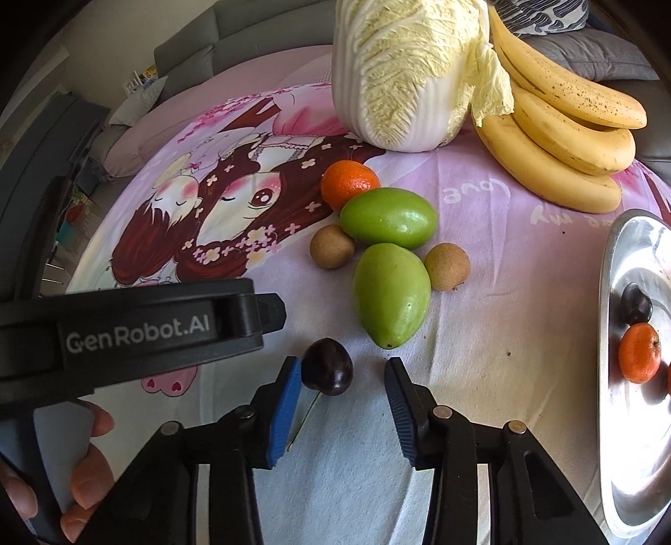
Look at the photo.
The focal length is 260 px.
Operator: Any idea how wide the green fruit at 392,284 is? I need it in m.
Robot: 0.035
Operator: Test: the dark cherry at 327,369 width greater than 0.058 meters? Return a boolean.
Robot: False
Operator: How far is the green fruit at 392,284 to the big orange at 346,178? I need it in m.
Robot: 0.081
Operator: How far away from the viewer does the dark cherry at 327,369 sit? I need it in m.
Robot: 0.112
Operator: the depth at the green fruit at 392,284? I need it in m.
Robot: 0.110
